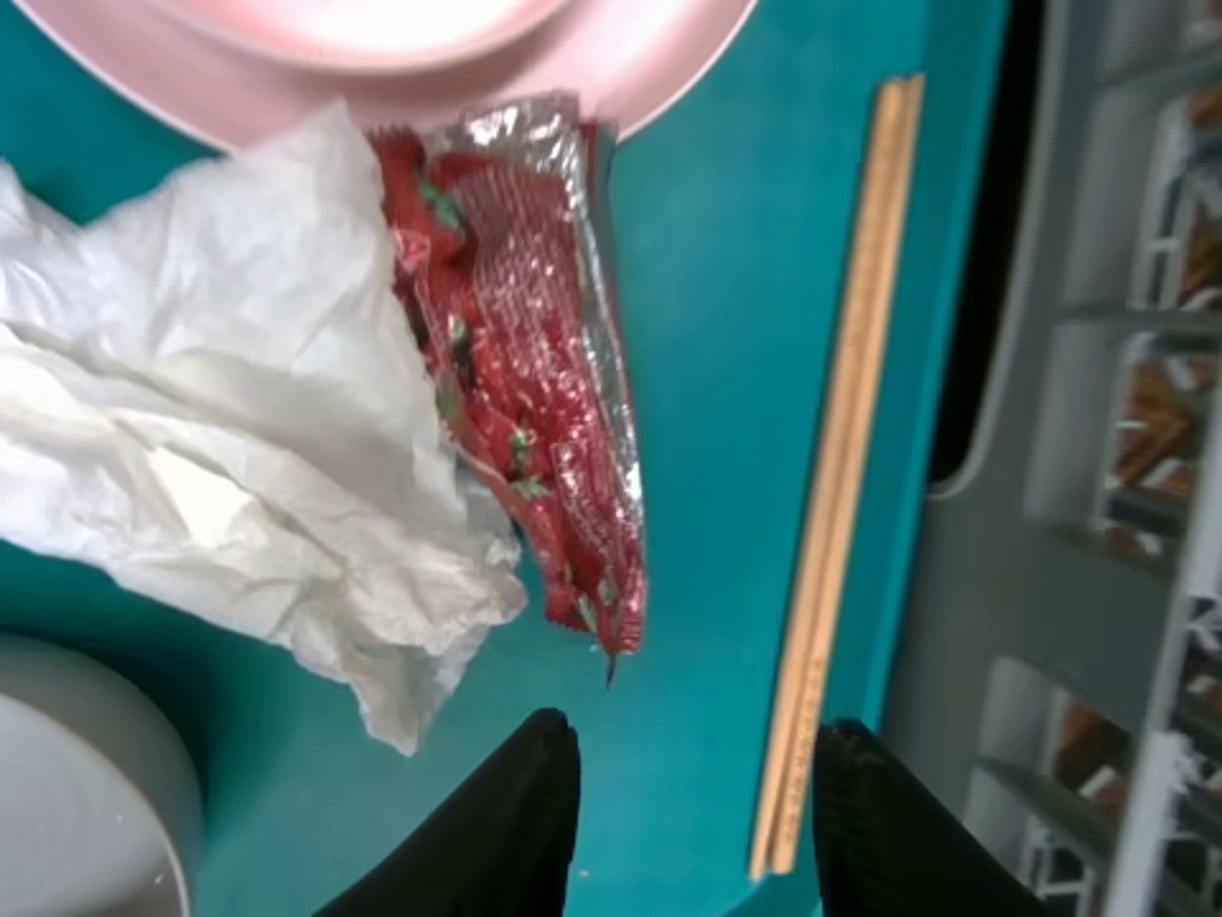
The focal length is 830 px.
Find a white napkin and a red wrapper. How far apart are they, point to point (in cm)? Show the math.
White napkin: at (164, 416), depth ~ 17.4 cm
Red wrapper: at (497, 179), depth ~ 16.8 cm
Gap in the image plane ~ 8.7 cm
Depth gap = 17.4 - 16.8 = 0.6 cm
Straight-line distance = sqrt(gap in the image plane**2 + depth gap**2) = sqrt(8.7**2 + 0.6**2) = 8.7 cm
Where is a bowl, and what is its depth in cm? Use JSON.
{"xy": [39, 775], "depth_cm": 19.8}
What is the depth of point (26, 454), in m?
0.17
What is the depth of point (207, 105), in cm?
17.6
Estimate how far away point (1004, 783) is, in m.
0.21
